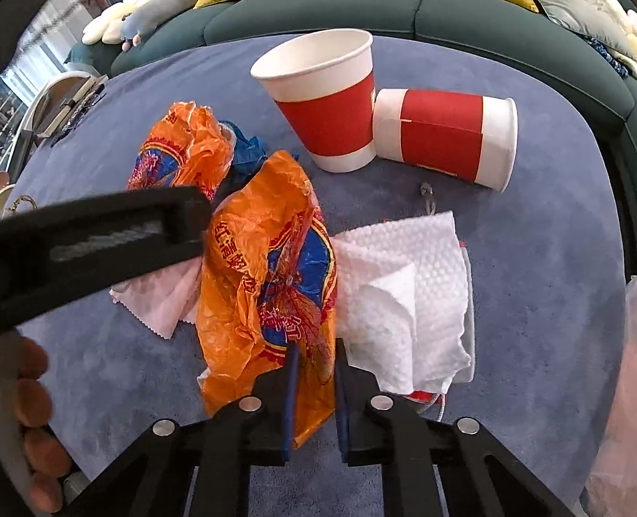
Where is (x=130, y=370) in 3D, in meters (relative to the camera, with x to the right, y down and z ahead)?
(-0.138, 0.079, 0.161)

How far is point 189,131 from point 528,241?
232 millimetres

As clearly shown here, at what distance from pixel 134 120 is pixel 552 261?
1.634ft

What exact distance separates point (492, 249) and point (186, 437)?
0.182m

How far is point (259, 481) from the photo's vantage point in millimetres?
120

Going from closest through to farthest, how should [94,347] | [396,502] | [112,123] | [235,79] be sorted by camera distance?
[396,502] → [94,347] → [235,79] → [112,123]

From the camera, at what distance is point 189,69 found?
342mm

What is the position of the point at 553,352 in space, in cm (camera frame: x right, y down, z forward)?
(14.3, 5.3, 11.9)

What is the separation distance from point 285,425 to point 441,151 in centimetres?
15.7

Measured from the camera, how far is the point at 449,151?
5.62 inches

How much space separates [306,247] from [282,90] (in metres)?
0.086

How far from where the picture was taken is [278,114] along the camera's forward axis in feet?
0.775

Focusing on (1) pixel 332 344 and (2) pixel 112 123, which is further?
(2) pixel 112 123

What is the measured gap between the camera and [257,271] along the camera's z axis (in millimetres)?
138

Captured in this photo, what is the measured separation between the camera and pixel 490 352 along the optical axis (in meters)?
0.129

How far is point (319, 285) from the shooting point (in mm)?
119

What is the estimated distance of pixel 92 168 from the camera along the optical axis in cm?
28.9

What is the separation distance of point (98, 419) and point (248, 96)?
339 millimetres

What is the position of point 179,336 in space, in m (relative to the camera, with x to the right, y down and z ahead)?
(-0.092, 0.050, 0.165)

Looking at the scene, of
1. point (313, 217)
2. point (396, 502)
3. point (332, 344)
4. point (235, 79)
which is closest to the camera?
point (396, 502)

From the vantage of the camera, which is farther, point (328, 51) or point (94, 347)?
point (94, 347)

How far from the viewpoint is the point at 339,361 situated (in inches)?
3.99

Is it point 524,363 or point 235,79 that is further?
point 235,79
